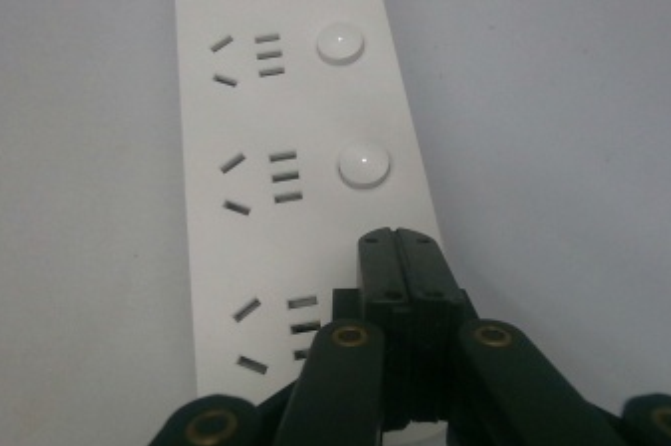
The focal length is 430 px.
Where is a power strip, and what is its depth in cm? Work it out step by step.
Pixel: (307, 174)
Edges: (188, 202), (427, 189)
Span in pixels = √((427 - 188)² + (202 - 189)²) = 239 px
Physical span ≈ 6.5 cm
Distance from the camera = focal length × physical span / span in pixels = 430 × 6.5 / 239 = 11.7 cm
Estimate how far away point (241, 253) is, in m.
0.112
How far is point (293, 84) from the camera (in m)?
0.127
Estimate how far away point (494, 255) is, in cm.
14.3
